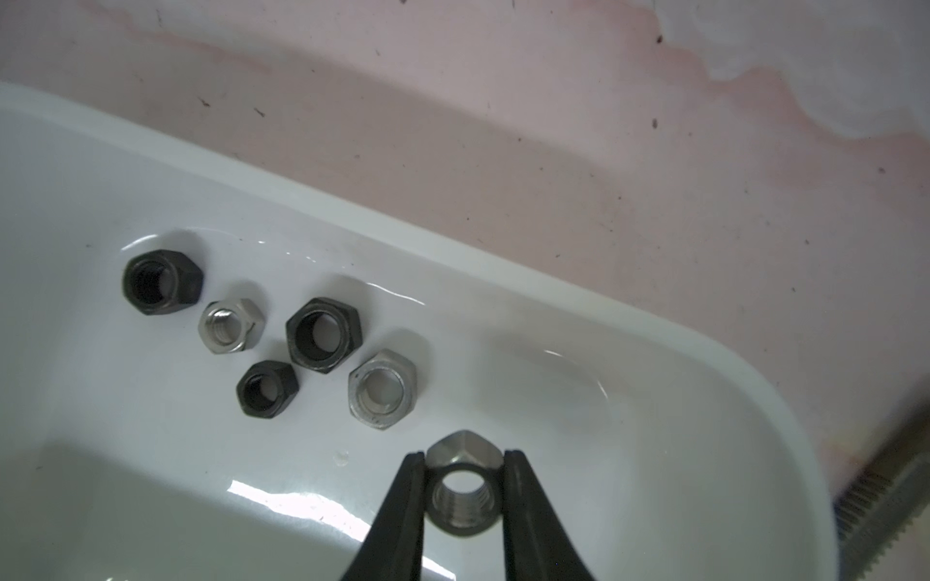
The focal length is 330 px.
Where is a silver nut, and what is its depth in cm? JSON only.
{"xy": [379, 414], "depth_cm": 12.0}
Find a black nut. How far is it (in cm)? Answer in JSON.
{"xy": [162, 279], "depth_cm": 12.5}
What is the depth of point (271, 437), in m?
0.129
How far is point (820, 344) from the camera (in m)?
0.140
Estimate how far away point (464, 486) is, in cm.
13.4
